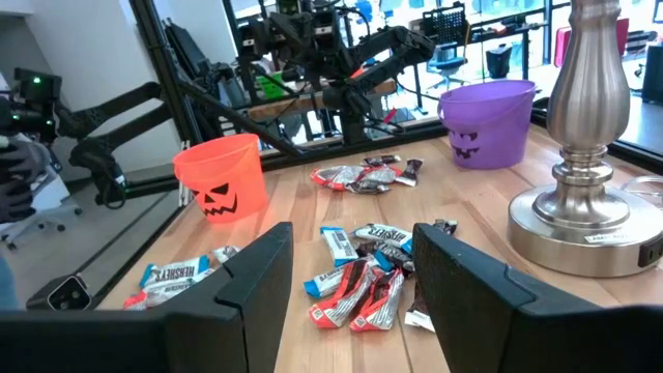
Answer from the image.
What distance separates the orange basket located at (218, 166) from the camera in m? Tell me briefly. That's 0.518 meters.
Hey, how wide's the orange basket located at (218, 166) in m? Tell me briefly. About 0.121 meters.
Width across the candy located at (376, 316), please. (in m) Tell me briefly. Around 0.028 meters, I'd say.
